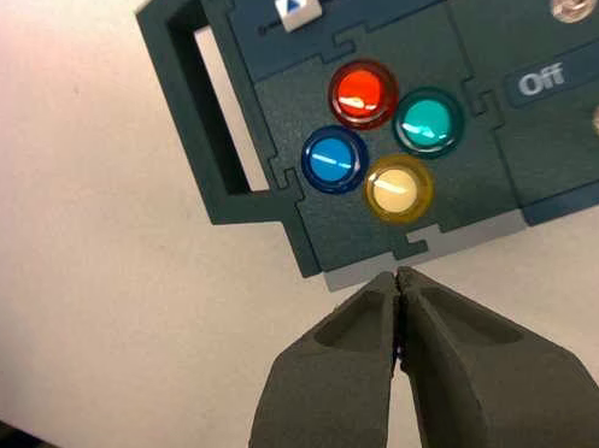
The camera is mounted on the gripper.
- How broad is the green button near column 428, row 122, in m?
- 0.031 m or so.
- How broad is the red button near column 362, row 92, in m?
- 0.032 m or so.
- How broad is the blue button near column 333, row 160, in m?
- 0.031 m or so.
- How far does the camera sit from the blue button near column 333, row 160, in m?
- Around 0.237 m.
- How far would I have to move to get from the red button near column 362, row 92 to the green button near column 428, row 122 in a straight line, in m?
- They're about 0.033 m apart.
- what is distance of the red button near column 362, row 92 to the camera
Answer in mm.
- Looks like 232 mm.
